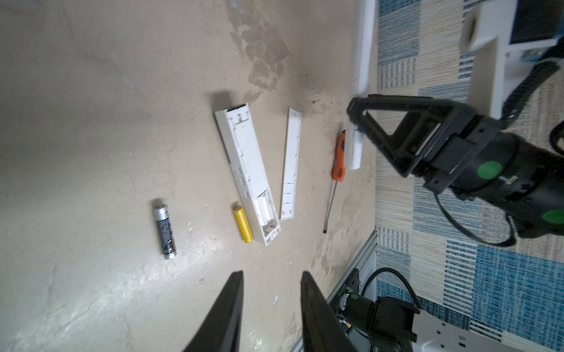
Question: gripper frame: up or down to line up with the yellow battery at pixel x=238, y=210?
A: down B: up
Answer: A: down

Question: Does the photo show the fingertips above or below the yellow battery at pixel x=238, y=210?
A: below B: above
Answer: A: below

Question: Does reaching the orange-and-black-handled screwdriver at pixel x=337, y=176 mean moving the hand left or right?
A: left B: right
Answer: B: right

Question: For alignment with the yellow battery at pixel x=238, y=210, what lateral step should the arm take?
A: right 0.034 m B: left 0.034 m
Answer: B: left 0.034 m

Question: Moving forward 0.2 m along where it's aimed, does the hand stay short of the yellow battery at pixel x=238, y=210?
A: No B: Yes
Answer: A: No

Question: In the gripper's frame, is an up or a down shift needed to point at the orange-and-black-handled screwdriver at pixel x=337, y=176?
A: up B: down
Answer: B: down

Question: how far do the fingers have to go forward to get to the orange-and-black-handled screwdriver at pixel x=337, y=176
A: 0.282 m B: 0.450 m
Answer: A: 0.282 m

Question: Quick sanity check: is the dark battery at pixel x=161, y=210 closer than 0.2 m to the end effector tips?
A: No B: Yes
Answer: B: Yes

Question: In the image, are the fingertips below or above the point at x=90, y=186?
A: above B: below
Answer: B: below

